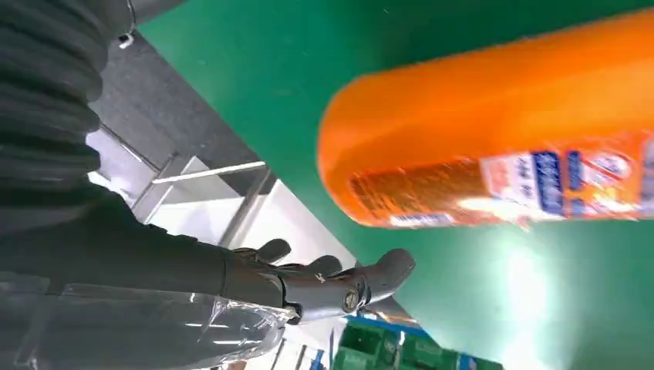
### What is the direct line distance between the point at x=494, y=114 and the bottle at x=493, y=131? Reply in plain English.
Close to 6 mm.

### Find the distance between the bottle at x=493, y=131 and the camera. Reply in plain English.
The depth is 124 mm.

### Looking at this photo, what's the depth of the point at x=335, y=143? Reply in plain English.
I'd say 158 mm.

